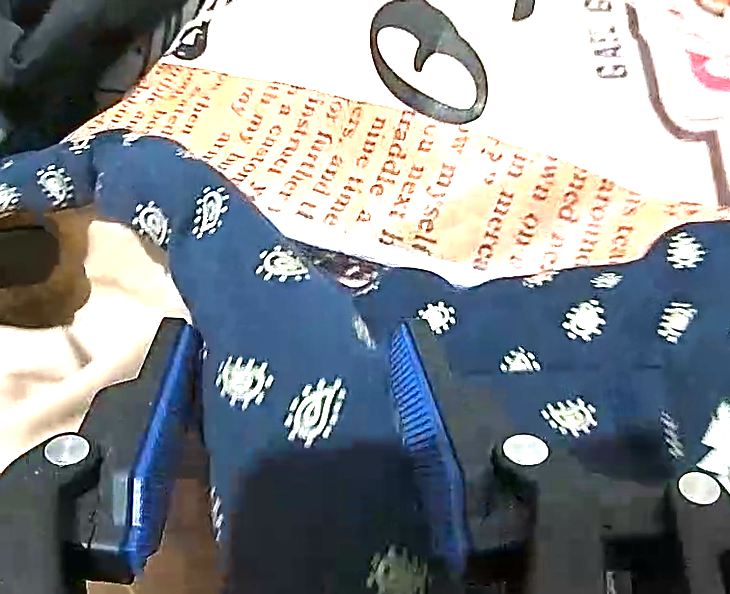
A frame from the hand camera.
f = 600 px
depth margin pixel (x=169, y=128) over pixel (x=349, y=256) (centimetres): 5.3
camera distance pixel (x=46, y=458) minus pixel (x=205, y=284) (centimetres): -5.5
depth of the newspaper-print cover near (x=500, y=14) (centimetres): 21.6
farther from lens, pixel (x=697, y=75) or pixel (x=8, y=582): pixel (x=697, y=75)
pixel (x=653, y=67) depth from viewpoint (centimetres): 20.1
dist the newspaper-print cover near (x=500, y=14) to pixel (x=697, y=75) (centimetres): 8.5
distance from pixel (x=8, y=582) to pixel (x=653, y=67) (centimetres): 24.3
